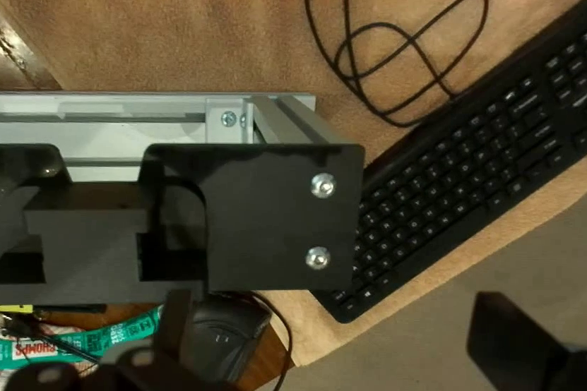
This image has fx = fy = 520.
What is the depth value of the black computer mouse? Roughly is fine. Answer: Estimated at 57 centimetres.
